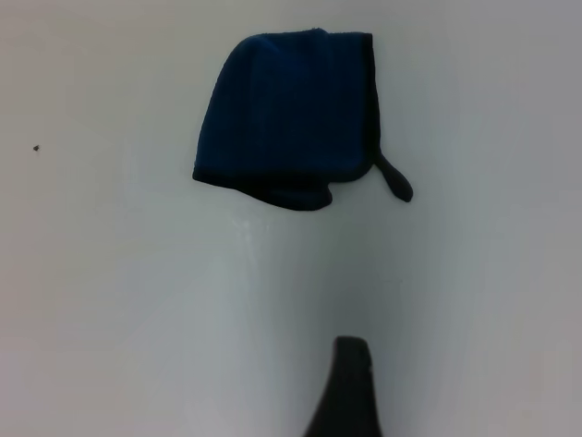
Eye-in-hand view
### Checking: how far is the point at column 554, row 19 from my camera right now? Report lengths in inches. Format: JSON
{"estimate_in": 18.0}

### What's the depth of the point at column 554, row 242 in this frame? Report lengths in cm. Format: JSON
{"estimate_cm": 43.5}

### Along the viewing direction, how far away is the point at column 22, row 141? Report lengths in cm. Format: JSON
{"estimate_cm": 41.4}

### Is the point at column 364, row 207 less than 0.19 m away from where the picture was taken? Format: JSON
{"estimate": false}

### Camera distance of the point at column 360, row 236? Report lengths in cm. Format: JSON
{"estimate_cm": 42.5}

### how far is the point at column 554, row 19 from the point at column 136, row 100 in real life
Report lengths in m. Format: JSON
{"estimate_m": 0.336}

